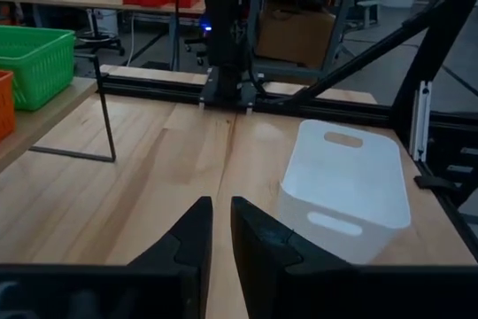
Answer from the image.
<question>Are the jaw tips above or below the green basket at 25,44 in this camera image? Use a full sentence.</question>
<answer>The jaw tips appear below the green basket at 25,44 in the camera image.</answer>
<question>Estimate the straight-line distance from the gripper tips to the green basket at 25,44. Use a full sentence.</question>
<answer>The distance separating the green basket at 25,44 from the fingertips is 39.3 centimetres.</answer>
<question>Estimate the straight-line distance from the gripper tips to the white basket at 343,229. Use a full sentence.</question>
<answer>The distance separating the white basket at 343,229 from the fingertips is 26.5 centimetres.</answer>
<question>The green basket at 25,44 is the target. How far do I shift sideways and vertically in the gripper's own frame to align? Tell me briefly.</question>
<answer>Shift 23.9 centimetres left and 7.3 centimetres up.</answer>
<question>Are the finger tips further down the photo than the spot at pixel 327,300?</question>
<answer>No.</answer>
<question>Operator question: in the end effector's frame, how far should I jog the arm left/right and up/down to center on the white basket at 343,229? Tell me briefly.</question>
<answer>Move 15.1 centimetres right and 12.4 centimetres down.</answer>
